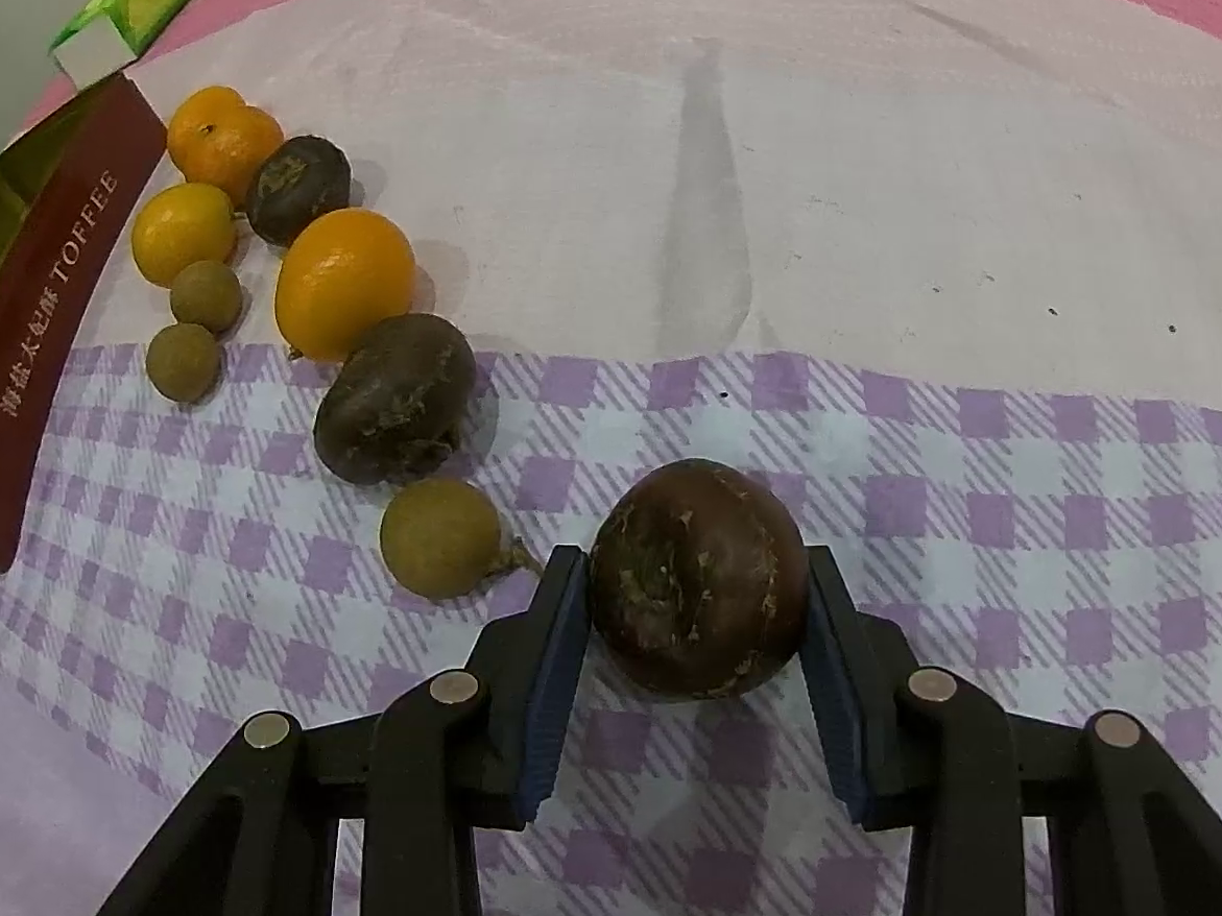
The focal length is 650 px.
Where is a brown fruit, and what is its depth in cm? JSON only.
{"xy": [695, 565], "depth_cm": 9.7}
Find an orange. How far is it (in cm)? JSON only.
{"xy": [348, 273], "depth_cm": 13.1}
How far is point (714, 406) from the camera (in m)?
0.14
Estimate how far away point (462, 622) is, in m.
0.12
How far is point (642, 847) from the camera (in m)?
0.10
